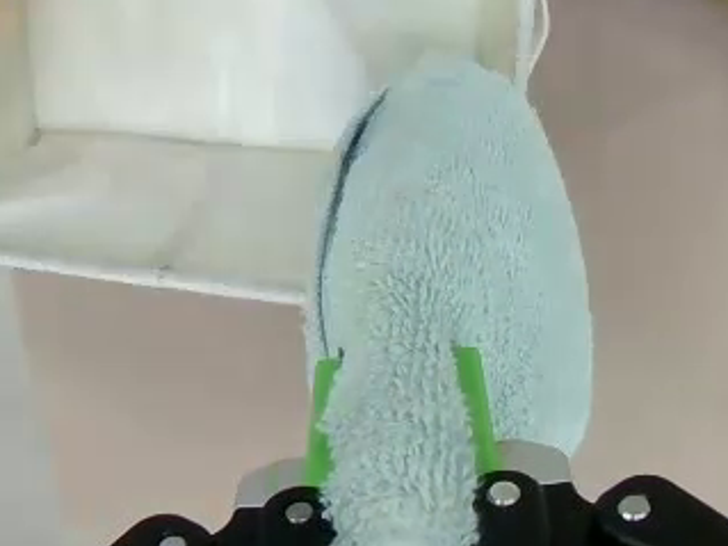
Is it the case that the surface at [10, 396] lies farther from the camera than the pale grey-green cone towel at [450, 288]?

Yes

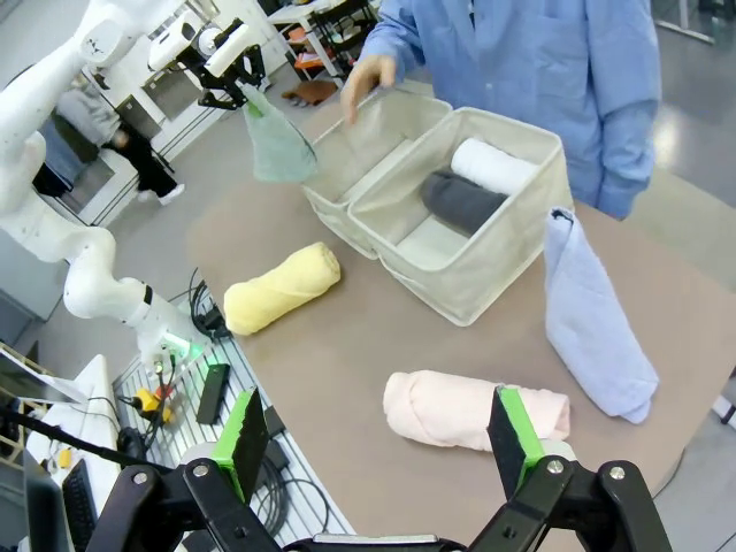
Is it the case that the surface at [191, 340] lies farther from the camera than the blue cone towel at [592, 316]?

Yes

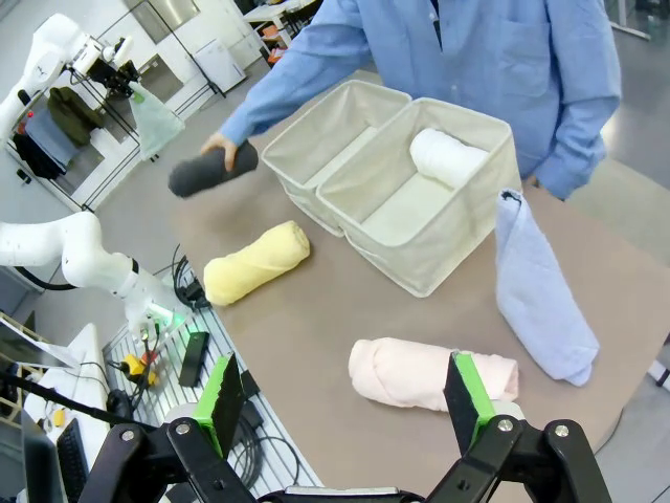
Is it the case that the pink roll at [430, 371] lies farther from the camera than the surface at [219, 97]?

No

